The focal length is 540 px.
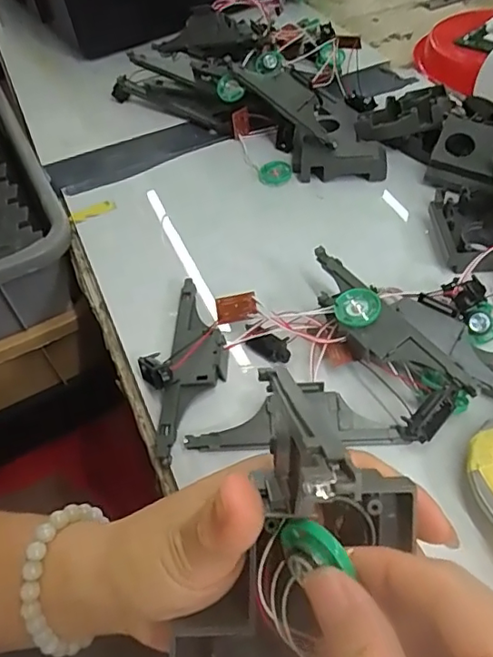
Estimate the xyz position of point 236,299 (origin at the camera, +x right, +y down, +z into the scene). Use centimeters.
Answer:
(-0.6, -2.1, 37.4)

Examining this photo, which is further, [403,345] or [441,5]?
[441,5]

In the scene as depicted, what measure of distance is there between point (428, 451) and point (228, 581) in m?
0.169

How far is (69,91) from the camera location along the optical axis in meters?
0.750

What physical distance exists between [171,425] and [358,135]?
317mm

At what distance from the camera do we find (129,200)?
486 millimetres

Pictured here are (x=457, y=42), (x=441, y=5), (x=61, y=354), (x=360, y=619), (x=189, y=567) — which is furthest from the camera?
(x=441, y=5)

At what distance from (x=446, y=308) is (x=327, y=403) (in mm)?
100

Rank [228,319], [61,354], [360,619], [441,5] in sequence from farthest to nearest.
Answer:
[441,5], [61,354], [228,319], [360,619]

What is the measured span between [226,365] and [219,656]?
7.54 inches

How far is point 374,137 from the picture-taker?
487 mm

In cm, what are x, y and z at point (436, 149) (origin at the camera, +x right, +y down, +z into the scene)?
(16.2, -15.3, 45.1)

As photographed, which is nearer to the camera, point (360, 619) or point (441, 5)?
point (360, 619)

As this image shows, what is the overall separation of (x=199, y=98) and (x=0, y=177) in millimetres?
212

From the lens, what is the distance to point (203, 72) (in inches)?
21.29

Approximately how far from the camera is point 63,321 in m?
0.496

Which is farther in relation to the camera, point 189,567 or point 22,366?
point 22,366

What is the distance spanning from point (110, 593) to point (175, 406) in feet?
0.469

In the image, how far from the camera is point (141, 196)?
0.484m

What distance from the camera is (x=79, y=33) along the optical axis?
0.740 metres

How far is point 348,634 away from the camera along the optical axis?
144 millimetres

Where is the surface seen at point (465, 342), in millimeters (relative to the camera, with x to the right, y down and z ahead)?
(139, 9, 339)

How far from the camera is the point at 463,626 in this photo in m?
0.133
